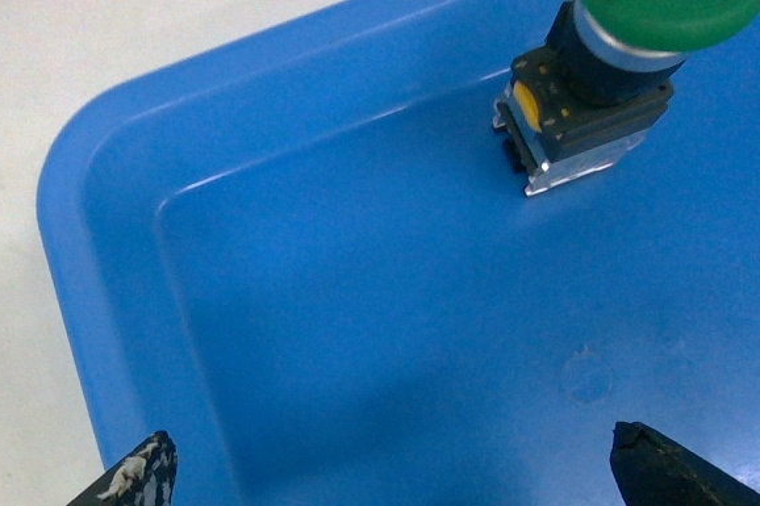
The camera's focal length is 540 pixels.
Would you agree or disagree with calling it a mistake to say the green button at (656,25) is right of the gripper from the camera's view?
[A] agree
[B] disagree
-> B
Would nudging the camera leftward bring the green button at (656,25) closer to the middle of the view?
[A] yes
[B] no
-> B
